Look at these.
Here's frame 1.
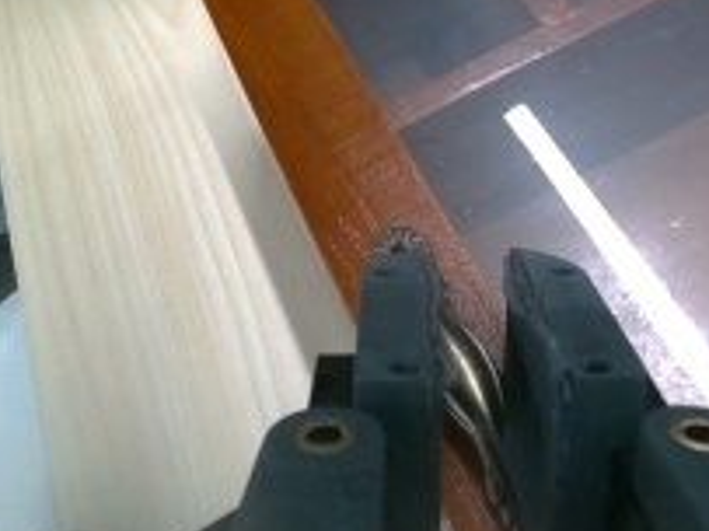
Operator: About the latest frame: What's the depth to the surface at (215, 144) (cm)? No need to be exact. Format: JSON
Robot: {"result_cm": 24}
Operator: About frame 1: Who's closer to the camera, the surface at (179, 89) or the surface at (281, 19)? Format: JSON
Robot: {"result": "surface at (281, 19)"}
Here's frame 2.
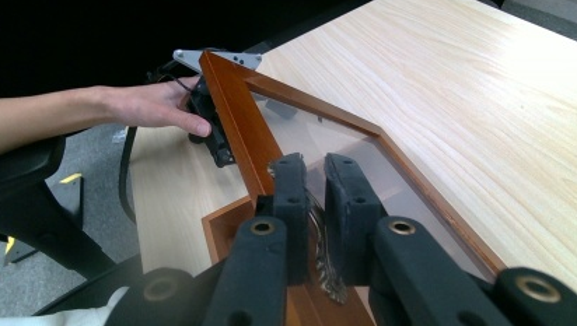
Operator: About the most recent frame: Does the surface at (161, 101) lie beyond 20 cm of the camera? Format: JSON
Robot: {"result": true}
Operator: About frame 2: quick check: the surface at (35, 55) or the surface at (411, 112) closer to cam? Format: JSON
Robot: {"result": "surface at (411, 112)"}
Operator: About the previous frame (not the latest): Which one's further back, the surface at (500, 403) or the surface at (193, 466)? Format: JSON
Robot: {"result": "surface at (193, 466)"}
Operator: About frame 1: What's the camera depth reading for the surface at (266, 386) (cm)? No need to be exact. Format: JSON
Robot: {"result_cm": 19}
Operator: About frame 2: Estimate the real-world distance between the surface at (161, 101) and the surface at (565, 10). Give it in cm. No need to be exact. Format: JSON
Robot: {"result_cm": 181}
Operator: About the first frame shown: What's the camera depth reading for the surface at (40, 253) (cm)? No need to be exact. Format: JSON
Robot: {"result_cm": 23}
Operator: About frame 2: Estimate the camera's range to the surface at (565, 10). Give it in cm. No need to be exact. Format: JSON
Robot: {"result_cm": 136}
